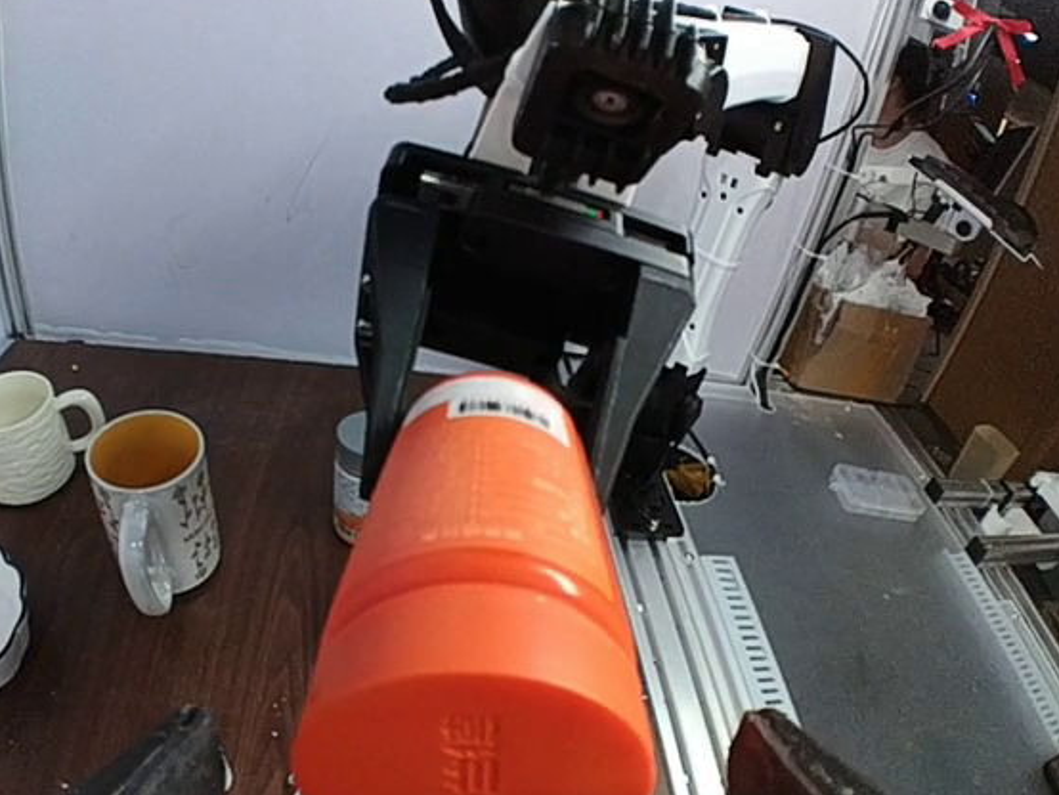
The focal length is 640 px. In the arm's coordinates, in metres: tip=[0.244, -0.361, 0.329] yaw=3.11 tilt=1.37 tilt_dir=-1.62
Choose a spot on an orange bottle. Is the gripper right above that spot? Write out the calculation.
Orange bottle: at (478, 725)
Going straight down, the gripper lands at: (480, 754)
Error right in the picture ≈ -0.004 m
Error up in the picture ≈ -0.007 m, ignoring height (the point only appears above the landing spot because of the viewpoint)
Picture right, in the arm's axes = (cos(yaw), sin(yaw)) = (cos(3.11), sin(3.11)) = (-1.000, 0.032)
Picture up, in the arm's axes = (-sin(yaw), cos(yaw)) = (-0.032, -1.000)
Move = error right × picture right + error up × picture up = -0.004 × (-1.000, 0.032) + (-0.007) × (-0.032, -1.000) = (0.004, 0.007) m
Goal = tip + move = (0.244, -0.361) + (0.004, 0.007) = (0.248, -0.354) m
Length of the move = √(0.004² + 0.007²) = 0.008 m
Lined up (within 0.02 m)? 0.008 < 0.02, so yes
